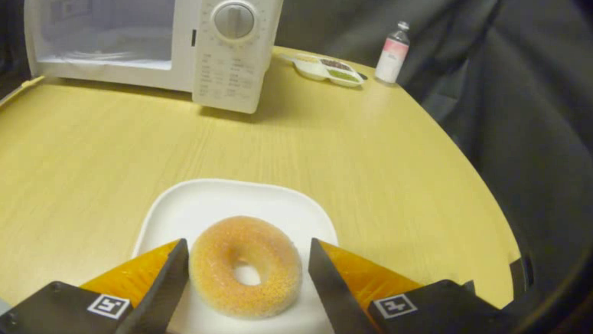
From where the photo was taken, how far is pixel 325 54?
685 mm

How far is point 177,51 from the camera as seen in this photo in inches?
9.67

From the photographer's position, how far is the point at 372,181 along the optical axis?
0.920 feet

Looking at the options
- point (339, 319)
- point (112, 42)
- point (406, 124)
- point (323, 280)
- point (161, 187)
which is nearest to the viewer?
point (339, 319)

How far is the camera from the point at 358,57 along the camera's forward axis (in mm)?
692

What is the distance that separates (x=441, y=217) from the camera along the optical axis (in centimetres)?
26.1

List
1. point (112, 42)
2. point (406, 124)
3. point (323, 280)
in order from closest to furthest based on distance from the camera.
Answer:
point (323, 280) → point (112, 42) → point (406, 124)

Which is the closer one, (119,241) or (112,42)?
(119,241)

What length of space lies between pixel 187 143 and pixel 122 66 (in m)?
0.175

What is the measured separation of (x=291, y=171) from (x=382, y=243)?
12.5 centimetres

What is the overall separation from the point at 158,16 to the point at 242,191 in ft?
1.039

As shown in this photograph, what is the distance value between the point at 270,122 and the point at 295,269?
22.8cm

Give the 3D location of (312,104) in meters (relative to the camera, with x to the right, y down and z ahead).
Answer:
(0.029, -0.116, 0.395)

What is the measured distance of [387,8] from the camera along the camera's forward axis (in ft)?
1.849

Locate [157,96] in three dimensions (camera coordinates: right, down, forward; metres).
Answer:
(-0.199, -0.114, 0.298)

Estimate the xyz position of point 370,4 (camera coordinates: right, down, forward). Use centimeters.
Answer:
(25.1, -52.6, 55.7)

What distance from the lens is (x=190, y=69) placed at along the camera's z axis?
266 millimetres

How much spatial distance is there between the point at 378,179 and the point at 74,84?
1.635ft

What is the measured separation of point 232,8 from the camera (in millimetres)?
187

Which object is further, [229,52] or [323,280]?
[229,52]

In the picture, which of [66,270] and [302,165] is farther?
[302,165]

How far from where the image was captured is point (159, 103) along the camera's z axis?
0.286m

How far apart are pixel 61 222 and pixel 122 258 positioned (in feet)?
0.229
